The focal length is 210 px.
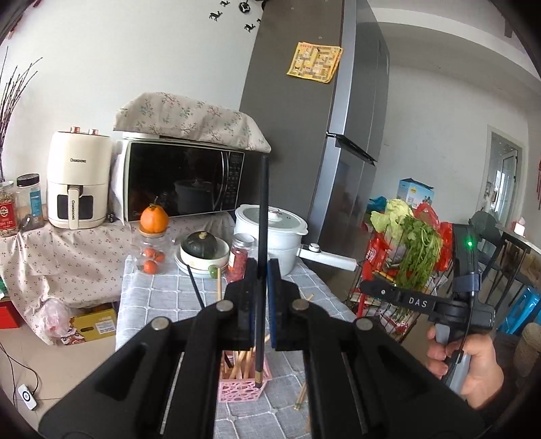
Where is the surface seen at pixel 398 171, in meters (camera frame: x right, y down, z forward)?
(1.941, -0.582, 2.450)

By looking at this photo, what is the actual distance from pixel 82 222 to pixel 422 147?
337.5 centimetres

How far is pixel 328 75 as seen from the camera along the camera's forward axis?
67.8 centimetres

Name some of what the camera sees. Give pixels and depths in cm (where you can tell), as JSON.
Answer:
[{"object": "black chopstick", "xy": [262, 216]}, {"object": "microwave", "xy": [182, 179], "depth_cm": 63.2}, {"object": "pink perforated holder", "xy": [241, 387], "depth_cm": 21.8}]

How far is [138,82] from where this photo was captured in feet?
2.038

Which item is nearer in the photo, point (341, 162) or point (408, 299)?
point (408, 299)

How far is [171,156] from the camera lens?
0.570m

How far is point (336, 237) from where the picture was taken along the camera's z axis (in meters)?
1.008

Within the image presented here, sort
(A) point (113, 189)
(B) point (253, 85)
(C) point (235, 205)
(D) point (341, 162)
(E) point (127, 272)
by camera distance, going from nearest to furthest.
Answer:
(E) point (127, 272), (A) point (113, 189), (D) point (341, 162), (C) point (235, 205), (B) point (253, 85)

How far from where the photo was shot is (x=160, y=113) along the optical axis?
0.474 m

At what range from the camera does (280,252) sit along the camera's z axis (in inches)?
23.24

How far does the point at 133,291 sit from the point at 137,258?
10.2 cm

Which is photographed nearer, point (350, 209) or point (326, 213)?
point (326, 213)

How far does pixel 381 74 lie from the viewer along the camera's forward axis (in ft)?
3.019

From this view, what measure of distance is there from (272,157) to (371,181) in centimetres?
80.1

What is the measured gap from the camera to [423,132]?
82.11 inches

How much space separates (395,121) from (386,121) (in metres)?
0.150

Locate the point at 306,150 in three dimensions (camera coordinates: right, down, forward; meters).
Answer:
(0.184, -0.251, 0.804)
